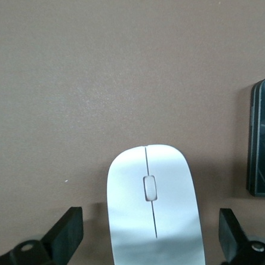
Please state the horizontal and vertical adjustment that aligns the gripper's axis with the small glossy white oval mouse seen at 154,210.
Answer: 0.003 metres to the right and 0.010 metres up in the gripper frame.
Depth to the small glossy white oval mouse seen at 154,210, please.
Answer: Its depth is about 0.148 metres.
